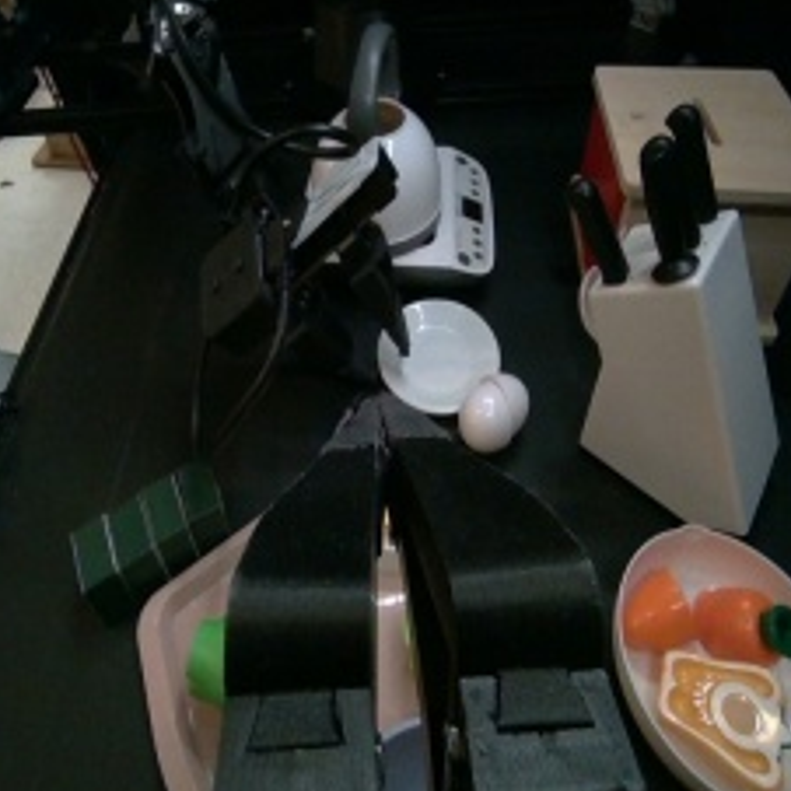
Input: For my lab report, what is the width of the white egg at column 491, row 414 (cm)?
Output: About 4.6 cm.
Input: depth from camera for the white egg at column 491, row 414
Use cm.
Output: About 37.7 cm.
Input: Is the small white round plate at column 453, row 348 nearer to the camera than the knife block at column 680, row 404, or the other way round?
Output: The knife block.
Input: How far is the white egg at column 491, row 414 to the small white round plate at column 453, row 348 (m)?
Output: About 0.081 m.
